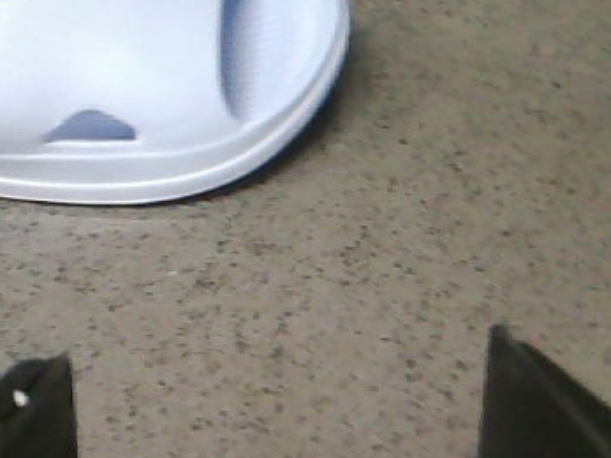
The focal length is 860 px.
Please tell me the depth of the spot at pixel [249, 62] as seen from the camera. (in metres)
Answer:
0.320 metres
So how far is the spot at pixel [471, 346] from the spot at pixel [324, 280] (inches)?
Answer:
2.0 inches
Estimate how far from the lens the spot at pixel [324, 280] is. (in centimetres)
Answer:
29.1 centimetres
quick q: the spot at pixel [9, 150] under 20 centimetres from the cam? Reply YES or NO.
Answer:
NO
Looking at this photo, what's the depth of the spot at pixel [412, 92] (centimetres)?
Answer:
34.1 centimetres
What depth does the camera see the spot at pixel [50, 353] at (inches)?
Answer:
10.8 inches
